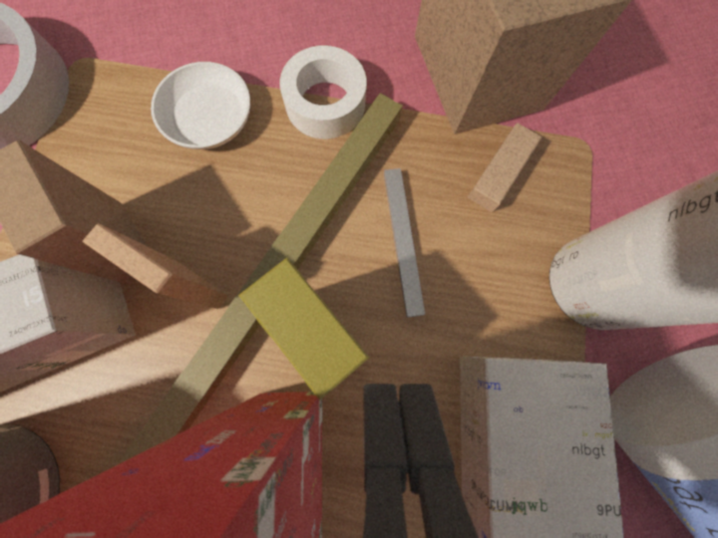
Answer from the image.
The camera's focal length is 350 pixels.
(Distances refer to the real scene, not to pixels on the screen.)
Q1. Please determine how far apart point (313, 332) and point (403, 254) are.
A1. 9.4 cm

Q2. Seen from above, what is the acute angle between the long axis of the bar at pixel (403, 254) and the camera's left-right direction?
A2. 83°

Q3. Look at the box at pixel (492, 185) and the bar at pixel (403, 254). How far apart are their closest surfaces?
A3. 3.8 cm

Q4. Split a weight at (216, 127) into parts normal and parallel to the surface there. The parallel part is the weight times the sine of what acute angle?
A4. 0°

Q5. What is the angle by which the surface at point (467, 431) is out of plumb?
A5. 0°

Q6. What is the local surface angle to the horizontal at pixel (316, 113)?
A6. 0°

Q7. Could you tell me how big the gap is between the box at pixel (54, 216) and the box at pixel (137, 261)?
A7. 0.7 cm

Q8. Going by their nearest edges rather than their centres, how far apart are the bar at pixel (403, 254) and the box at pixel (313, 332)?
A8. 3.1 cm

